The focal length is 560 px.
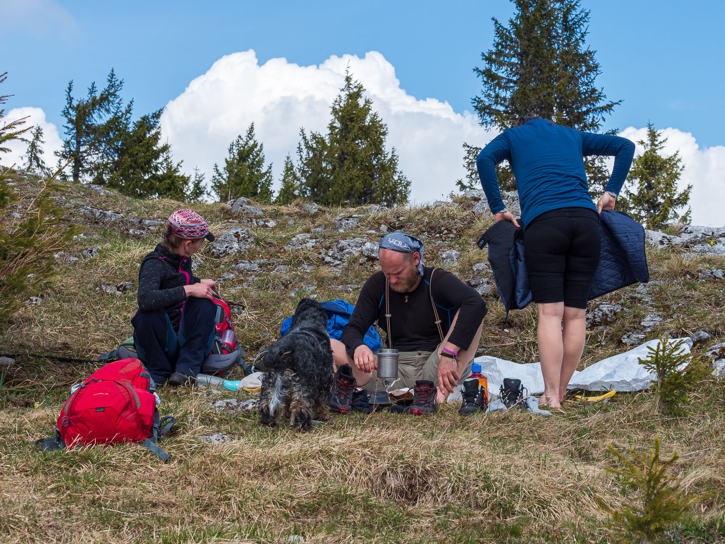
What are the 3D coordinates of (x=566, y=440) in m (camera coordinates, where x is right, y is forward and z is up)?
(1.14, 3.10, -0.94)

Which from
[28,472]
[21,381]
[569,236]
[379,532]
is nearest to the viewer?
[379,532]

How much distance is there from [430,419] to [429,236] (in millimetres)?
6202

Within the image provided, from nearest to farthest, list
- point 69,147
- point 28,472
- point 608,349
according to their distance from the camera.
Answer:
point 28,472
point 608,349
point 69,147

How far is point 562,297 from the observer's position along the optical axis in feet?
12.3

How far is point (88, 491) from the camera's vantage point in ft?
7.87

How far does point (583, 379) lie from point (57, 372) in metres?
4.33

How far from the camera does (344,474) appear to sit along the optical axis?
2.54 m

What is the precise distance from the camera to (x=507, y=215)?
4122 mm

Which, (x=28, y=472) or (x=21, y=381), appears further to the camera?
(x=21, y=381)

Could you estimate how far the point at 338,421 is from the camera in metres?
3.61

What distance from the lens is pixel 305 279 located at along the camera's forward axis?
7.91 m

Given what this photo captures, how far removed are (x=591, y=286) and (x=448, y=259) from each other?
4.29 m

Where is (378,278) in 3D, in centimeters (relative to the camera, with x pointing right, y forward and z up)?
(12, 430, -5)

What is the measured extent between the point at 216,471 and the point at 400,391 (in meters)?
1.95

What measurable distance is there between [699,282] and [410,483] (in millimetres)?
5619

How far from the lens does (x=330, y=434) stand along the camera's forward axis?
3.15 m

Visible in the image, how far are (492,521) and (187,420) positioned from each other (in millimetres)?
1991

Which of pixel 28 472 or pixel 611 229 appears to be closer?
pixel 28 472

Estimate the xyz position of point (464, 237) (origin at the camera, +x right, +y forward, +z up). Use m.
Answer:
(1.68, 9.22, 0.57)

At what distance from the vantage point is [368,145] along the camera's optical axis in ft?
77.3

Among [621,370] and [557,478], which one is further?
[621,370]

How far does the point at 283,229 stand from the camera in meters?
10.5
